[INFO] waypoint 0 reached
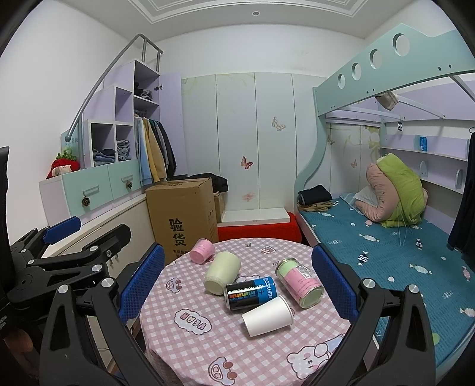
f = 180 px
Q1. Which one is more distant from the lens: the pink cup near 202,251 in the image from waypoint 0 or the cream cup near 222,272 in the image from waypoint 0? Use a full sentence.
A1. Seen from the camera, of the pink cup near 202,251 in the image from waypoint 0 and the cream cup near 222,272 in the image from waypoint 0 the further one is the pink cup.

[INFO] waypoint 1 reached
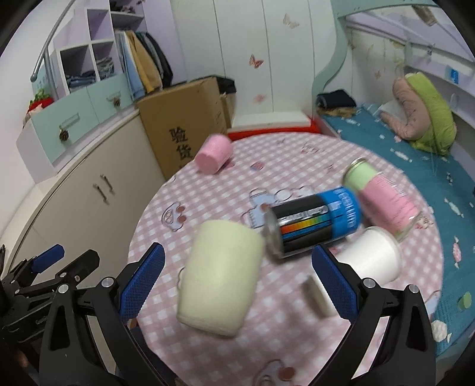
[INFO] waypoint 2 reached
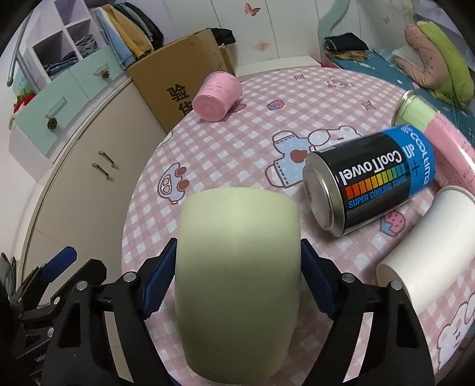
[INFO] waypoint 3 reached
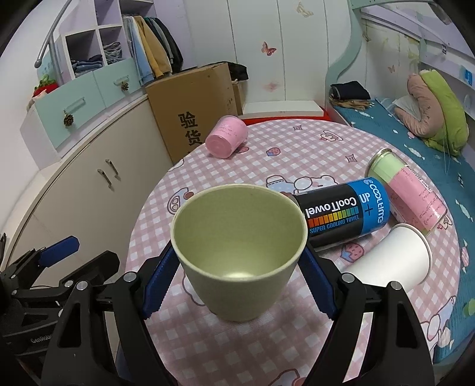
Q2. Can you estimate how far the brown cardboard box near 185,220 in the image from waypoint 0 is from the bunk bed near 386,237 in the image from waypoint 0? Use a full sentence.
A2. In the real scene, the bunk bed near 386,237 in the image from waypoint 0 and the brown cardboard box near 185,220 in the image from waypoint 0 are separated by 146.1 centimetres, point to point.

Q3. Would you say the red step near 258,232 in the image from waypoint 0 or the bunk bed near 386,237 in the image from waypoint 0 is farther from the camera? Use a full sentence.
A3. Of the red step near 258,232 in the image from waypoint 0 and the bunk bed near 386,237 in the image from waypoint 0, the one with the larger depth is the red step.

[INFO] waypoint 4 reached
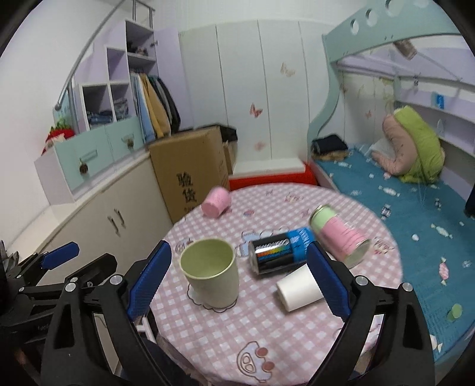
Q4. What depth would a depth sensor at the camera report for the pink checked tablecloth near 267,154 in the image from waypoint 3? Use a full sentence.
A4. Relative to the camera, the pink checked tablecloth near 267,154 in the image from waypoint 3 sits at a depth of 33.7 centimetres.

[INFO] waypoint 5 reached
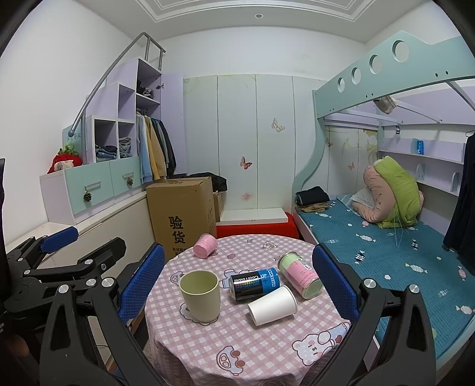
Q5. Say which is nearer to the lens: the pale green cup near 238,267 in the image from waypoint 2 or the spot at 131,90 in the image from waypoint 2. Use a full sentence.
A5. Comparing how far the pale green cup near 238,267 in the image from waypoint 2 and the spot at 131,90 in the image from waypoint 2 are from the camera, the nearer is the pale green cup near 238,267 in the image from waypoint 2.

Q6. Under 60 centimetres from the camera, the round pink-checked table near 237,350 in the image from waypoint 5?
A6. yes

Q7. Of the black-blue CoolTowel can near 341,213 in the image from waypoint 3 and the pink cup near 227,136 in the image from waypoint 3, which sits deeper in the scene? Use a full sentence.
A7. In terms of distance to the camera, between the black-blue CoolTowel can near 341,213 in the image from waypoint 3 and the pink cup near 227,136 in the image from waypoint 3 the larger belongs to the pink cup.

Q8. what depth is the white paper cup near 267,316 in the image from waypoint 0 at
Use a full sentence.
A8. The white paper cup near 267,316 in the image from waypoint 0 sits 28.3 centimetres from the camera.

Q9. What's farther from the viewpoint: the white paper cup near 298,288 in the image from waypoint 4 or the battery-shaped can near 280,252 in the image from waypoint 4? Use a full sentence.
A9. Of the pair the white paper cup near 298,288 in the image from waypoint 4 and the battery-shaped can near 280,252 in the image from waypoint 4, the one farther out is the battery-shaped can.

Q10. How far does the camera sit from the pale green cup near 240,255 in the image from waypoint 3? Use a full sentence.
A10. The z-distance from the camera to the pale green cup near 240,255 in the image from waypoint 3 is 14.7 centimetres.

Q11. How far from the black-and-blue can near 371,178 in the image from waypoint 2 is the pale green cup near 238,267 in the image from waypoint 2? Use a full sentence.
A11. In the real scene, the pale green cup near 238,267 in the image from waypoint 2 and the black-and-blue can near 371,178 in the image from waypoint 2 are separated by 9.2 centimetres, point to point.

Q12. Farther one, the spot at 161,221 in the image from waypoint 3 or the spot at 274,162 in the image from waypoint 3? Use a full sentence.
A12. As for the spot at 161,221 in the image from waypoint 3 and the spot at 274,162 in the image from waypoint 3, the farther away is the spot at 274,162 in the image from waypoint 3.

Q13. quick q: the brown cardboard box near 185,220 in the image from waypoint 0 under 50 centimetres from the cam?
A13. no

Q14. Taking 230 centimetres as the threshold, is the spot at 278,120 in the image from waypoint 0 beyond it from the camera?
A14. no

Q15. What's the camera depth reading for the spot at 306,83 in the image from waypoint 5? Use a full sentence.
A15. The estimated depth of the spot at 306,83 in the image from waypoint 5 from the camera is 164.1 centimetres.

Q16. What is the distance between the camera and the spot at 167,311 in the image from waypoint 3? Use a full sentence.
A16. The picture puts the spot at 167,311 in the image from waypoint 3 at a depth of 16.1 centimetres.

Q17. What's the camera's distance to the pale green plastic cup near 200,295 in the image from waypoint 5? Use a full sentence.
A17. Looking through the camera, the pale green plastic cup near 200,295 in the image from waypoint 5 is about 29.0 centimetres away.

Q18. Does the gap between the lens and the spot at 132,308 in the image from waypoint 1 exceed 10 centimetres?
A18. no

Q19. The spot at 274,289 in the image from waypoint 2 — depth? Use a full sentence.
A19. The camera is separated from the spot at 274,289 in the image from waypoint 2 by 7.5 centimetres.

